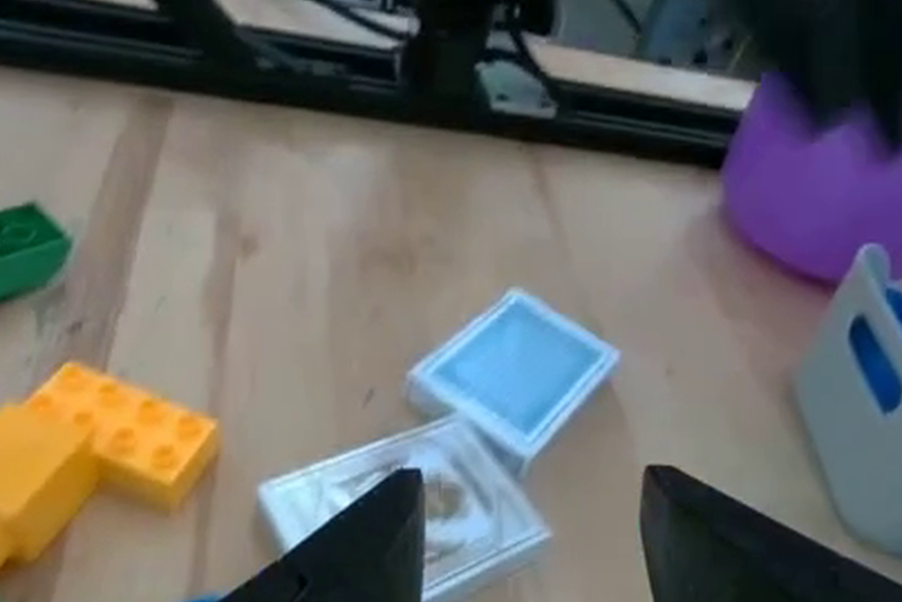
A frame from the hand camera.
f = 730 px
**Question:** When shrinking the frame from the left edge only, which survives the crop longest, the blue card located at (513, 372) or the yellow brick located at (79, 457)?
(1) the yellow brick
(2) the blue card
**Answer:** 2

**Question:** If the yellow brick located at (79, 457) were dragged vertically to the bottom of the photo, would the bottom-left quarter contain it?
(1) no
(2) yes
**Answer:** 2

